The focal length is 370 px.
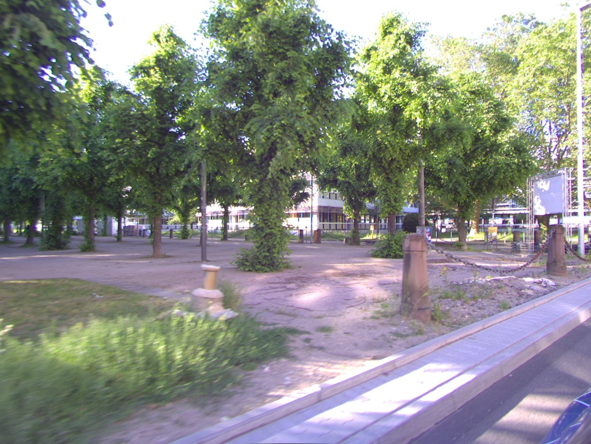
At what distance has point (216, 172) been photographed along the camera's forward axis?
75.7 ft

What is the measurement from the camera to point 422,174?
1732 centimetres

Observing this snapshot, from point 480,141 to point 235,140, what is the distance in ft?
43.5

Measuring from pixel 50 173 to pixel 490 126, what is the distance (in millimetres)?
21883

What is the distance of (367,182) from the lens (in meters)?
23.4

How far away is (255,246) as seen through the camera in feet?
34.1

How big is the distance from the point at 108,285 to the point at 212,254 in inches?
353

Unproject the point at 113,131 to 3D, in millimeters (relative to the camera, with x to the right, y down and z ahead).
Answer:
(-7102, -3371, 14174)

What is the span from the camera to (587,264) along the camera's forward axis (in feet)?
35.2

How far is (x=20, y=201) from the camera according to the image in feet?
91.7

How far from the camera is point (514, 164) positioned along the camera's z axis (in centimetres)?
1755

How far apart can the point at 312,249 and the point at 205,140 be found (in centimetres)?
946

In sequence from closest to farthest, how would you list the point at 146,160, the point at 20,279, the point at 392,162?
the point at 20,279 < the point at 146,160 < the point at 392,162

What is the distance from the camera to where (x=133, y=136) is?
14.0 m

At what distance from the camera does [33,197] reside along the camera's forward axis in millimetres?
23618

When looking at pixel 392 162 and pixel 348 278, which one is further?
pixel 392 162

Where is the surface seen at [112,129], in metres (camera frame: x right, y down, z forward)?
(-7.29, -3.54, 14.48)

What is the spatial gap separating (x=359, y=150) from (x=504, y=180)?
947 cm

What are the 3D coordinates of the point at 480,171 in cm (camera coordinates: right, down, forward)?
(955, -250, 1908)

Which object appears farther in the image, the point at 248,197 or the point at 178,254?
the point at 178,254

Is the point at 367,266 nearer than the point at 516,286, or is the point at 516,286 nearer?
the point at 516,286

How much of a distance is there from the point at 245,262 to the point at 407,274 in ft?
14.6

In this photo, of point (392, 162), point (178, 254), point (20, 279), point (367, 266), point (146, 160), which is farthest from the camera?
point (178, 254)
